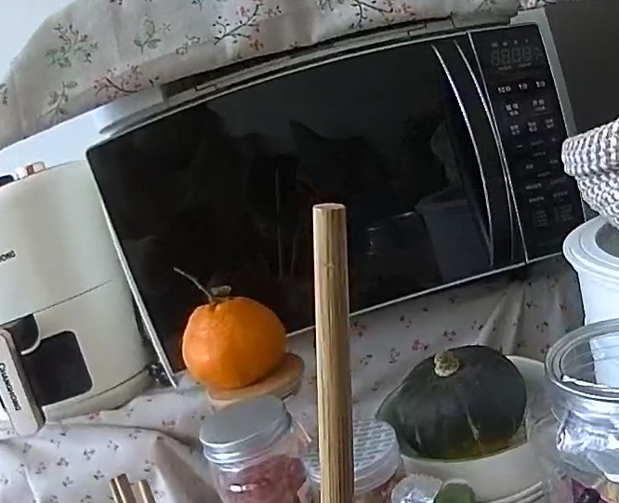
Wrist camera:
(1) What distance is point x=98, y=113 from the camera at? Round it.
Solution: By my estimate, point x=98, y=113 is 50 cm from the camera.
(2) What distance separates point x=180, y=99 from the camera? Round it.
Solution: From the viewpoint of this photo, point x=180, y=99 is 50 cm away.
(3) I need to know: is point x=429, y=297 nearer the camera than point x=88, y=86 is? Answer yes or no.
Solution: no
(4) Checking: how far is point x=194, y=153 from my camera right now? Round it.
Solution: Point x=194, y=153 sits 51 cm from the camera.
(5) Is the camera more than 40 cm away from point x=237, y=5? Answer yes or no.
Solution: yes
(6) How long would a straight line from point x=164, y=108 to point x=237, y=5 be? Round it.
Solution: The distance of point x=164, y=108 from point x=237, y=5 is about 11 cm.
(7) Are the camera and point x=164, y=108 separated by more than 60 cm? Answer yes or no.
Solution: no
